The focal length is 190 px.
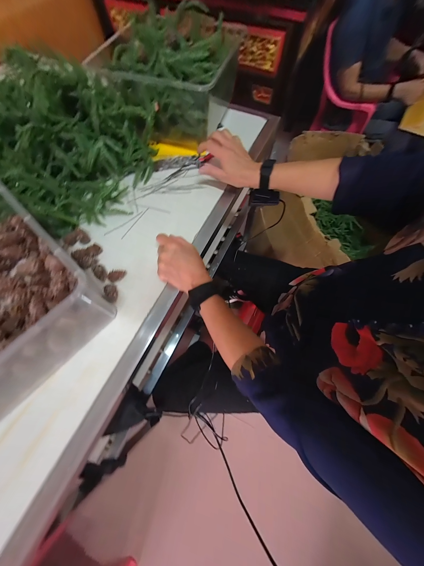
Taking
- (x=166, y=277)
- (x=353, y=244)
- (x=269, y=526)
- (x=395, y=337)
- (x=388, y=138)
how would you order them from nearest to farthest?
(x=395, y=337) → (x=166, y=277) → (x=269, y=526) → (x=388, y=138) → (x=353, y=244)

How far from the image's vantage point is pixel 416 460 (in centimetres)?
14.5

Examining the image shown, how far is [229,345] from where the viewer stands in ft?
1.024

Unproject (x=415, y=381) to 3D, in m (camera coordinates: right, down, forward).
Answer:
(0.180, 0.087, 0.170)

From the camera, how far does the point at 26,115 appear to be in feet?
1.251

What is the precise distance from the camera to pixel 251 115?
590 mm

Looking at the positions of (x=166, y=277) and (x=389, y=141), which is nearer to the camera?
(x=166, y=277)

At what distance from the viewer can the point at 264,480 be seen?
0.973m

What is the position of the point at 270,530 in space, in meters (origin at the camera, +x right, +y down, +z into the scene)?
(0.249, 1.062, 0.826)

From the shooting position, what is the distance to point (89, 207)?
1.325ft

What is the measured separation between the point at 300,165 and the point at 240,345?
0.364 metres

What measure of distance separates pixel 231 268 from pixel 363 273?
368mm

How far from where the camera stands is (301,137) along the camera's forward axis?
40.38 inches

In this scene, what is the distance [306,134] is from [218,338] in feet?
4.025

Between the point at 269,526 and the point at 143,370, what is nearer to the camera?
the point at 143,370

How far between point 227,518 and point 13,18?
8.778 ft

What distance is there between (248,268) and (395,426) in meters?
0.492

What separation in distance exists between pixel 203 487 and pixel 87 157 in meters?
1.617

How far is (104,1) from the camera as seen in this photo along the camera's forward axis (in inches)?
32.55

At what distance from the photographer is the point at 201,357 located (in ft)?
1.966

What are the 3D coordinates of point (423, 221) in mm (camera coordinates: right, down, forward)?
(243, -71, 221)

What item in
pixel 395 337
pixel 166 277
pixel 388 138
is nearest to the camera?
pixel 395 337

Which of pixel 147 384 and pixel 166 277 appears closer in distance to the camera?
pixel 166 277
